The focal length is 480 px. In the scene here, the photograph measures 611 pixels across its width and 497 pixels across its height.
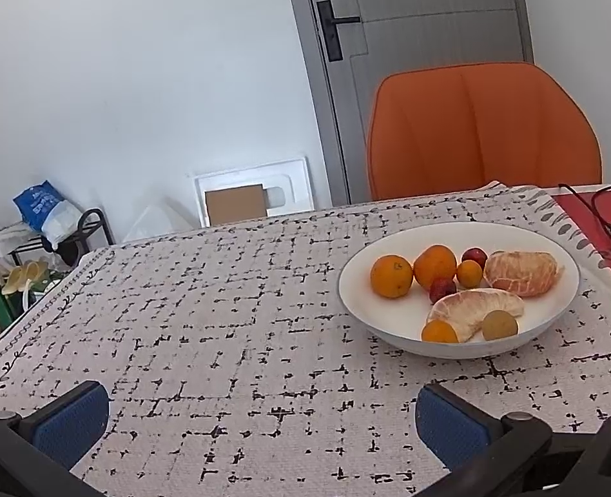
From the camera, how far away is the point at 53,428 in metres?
0.093

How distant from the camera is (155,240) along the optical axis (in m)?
0.706

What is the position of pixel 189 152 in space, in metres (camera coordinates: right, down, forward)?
(-0.471, -0.395, 1.908)

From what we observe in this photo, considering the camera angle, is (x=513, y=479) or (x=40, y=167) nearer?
(x=513, y=479)

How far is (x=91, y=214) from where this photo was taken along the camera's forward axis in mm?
1977

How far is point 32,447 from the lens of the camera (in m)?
0.069

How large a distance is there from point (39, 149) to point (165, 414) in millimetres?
2027

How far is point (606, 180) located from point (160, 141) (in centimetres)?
166.4

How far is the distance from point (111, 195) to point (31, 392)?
1766 mm

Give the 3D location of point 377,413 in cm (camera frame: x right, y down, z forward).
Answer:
(5.0, 11.0, 30.8)

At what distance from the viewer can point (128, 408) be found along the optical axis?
353mm

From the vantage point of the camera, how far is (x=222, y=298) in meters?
0.485

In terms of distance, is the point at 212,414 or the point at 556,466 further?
the point at 212,414

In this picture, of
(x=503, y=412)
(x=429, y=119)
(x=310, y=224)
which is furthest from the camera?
(x=429, y=119)

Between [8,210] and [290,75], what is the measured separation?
1514 mm

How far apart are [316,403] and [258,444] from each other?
51mm

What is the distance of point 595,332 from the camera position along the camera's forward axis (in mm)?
329

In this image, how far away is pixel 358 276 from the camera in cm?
42.6

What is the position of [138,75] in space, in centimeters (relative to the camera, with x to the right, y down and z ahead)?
(-66.6, -71.4, 179.2)

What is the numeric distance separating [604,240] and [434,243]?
0.209 metres

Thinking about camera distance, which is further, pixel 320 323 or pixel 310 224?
pixel 310 224

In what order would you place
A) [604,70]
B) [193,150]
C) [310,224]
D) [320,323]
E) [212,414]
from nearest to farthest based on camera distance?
[212,414] < [320,323] < [310,224] < [604,70] < [193,150]

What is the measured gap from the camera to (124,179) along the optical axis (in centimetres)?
197.3
